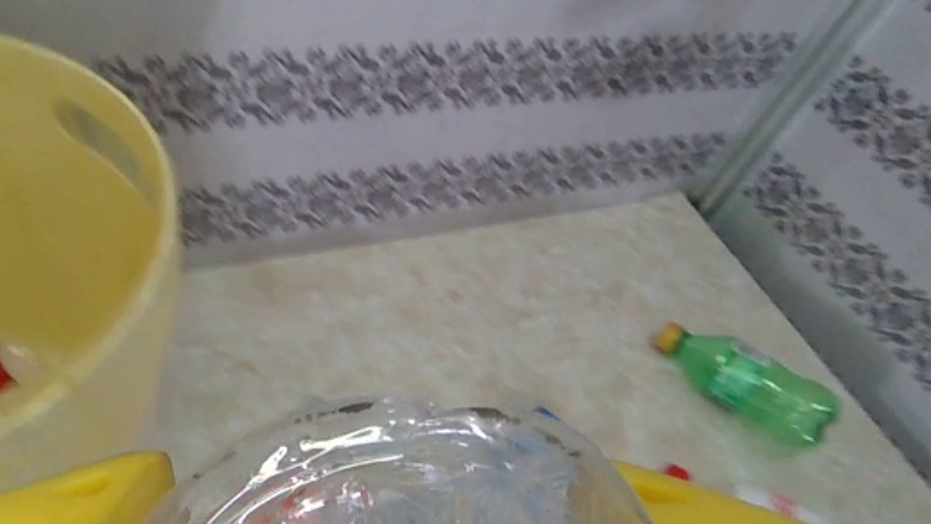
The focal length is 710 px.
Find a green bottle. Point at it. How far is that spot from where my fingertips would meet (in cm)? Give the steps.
Where the fingertips would meet: at (369, 494), depth ≈ 9.4 cm
Green bottle: at (736, 375), depth ≈ 64.4 cm
Ahead = object depth − fingertip depth = 64.4 − 9.4 = 55.0 cm
Right of the fingertips ≈ 34.2 cm
Down from the fingertips ≈ 9.3 cm
Total distance = √(ahead² + right² + down²) = √(55.0² + 34.2² + 9.3²) = 65.4 cm
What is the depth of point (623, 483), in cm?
8.1
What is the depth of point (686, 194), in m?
0.891
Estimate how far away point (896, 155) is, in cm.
68.8
